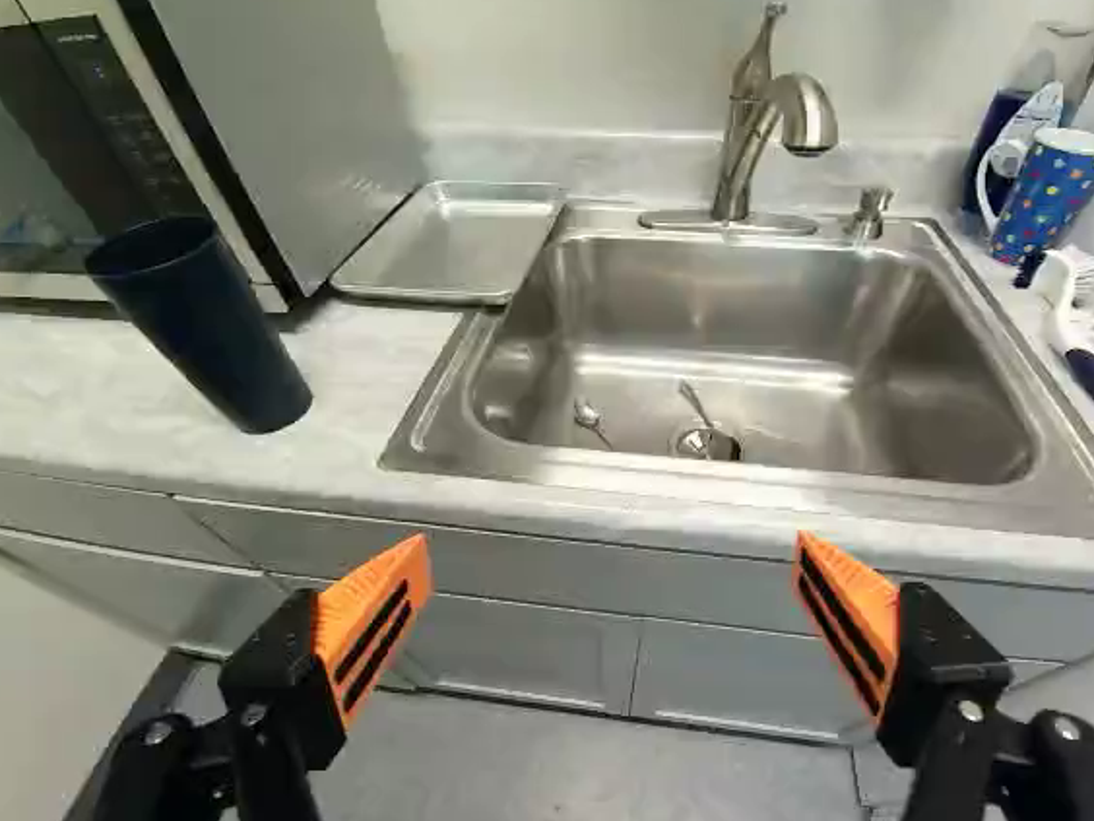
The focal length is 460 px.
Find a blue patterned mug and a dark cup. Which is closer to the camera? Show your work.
Blue patterned mug: pixel (1065, 167), depth ≈ 50.4 cm
Dark cup: pixel (169, 270), depth ≈ 30.7 cm
Compare the depths: 30.7 < 50.4
Answer: dark cup
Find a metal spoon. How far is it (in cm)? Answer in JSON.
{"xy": [586, 416], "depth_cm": 71.4}
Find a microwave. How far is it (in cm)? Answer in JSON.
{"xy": [148, 86], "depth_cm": 34.1}
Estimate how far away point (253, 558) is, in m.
0.518
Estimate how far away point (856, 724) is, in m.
0.767
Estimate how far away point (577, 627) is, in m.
0.562
